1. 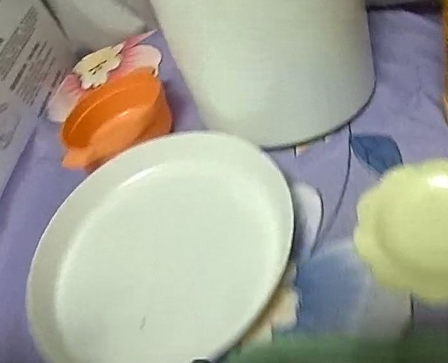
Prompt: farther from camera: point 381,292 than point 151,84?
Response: no

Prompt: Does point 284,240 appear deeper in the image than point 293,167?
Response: no

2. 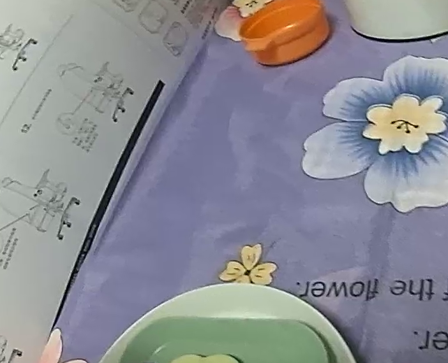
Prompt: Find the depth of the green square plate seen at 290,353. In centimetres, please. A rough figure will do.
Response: 23 cm

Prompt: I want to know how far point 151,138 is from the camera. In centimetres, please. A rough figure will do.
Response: 47 cm

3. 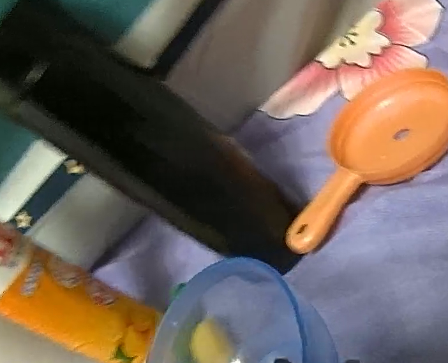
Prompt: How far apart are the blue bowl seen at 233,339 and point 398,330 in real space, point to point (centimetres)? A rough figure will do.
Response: 9 cm

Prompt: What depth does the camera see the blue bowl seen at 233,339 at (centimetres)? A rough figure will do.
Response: 18 cm

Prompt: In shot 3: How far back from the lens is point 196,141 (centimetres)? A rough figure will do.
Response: 26 cm

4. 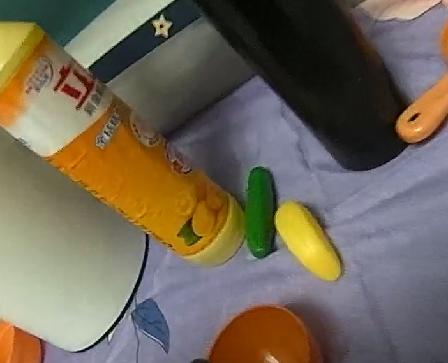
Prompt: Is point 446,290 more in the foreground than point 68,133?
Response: yes

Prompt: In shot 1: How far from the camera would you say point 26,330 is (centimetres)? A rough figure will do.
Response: 30 cm

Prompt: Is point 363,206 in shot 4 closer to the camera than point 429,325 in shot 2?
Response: no

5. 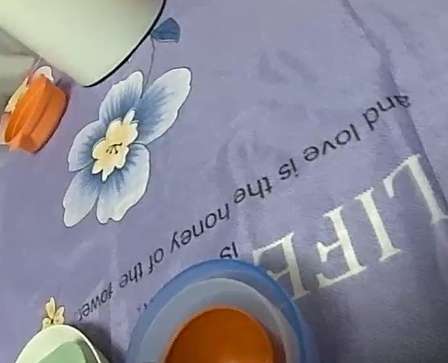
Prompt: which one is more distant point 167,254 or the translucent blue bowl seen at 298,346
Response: point 167,254

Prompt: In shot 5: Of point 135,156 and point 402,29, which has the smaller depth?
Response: point 402,29

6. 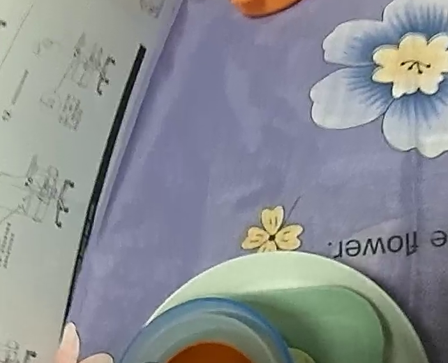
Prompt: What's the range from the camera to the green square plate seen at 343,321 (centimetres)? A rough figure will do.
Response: 22 cm

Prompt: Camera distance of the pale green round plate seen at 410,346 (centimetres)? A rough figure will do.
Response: 19 cm

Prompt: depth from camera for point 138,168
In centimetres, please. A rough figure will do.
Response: 40 cm

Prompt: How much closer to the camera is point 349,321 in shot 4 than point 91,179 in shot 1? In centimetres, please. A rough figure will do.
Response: 12 cm

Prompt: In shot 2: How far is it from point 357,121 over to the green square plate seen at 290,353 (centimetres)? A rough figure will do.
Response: 20 cm

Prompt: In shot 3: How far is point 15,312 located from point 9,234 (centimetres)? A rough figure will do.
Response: 5 cm

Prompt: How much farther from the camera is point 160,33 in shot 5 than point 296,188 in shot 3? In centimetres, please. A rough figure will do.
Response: 12 cm

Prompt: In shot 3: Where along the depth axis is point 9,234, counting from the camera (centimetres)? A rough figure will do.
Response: 28 cm

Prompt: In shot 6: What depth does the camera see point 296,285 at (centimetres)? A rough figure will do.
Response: 24 cm

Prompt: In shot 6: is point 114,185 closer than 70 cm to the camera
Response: yes

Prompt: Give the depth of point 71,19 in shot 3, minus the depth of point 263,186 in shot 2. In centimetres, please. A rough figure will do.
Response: -14 cm

